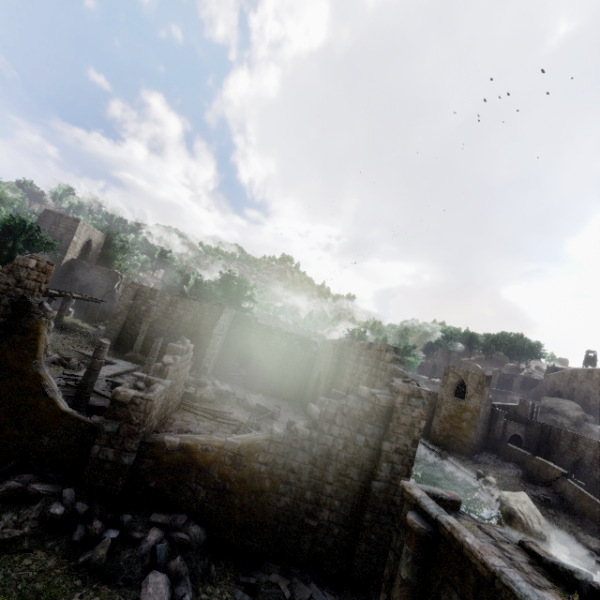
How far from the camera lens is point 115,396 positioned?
10.1 meters

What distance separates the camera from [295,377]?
3070cm

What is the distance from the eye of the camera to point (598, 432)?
57.9m

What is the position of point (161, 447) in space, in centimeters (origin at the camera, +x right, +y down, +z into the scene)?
(-481, 514, 1044)

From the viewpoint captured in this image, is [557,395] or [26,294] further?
[557,395]

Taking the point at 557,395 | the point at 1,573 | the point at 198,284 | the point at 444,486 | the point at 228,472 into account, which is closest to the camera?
the point at 1,573

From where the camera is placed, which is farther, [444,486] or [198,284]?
[198,284]

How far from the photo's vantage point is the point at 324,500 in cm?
1102

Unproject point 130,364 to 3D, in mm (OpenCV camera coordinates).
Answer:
(-13493, 5121, 23922)

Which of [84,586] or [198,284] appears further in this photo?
[198,284]

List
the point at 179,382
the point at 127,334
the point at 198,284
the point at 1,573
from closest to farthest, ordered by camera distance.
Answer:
the point at 1,573 → the point at 179,382 → the point at 127,334 → the point at 198,284

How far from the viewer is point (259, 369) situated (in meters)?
30.4

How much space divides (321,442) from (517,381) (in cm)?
8250

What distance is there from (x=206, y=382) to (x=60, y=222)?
28.4 metres

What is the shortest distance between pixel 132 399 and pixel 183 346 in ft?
13.6

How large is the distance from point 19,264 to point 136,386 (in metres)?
5.74

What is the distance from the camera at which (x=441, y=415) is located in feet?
148

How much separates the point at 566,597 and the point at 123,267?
52.4m

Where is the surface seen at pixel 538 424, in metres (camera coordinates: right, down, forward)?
(35.02, 18.23, 44.03)

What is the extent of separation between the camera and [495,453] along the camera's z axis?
41.5 m

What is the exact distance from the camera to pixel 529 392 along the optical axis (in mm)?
71562

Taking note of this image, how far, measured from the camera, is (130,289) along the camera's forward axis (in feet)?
95.7

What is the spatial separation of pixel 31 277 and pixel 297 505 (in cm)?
1255
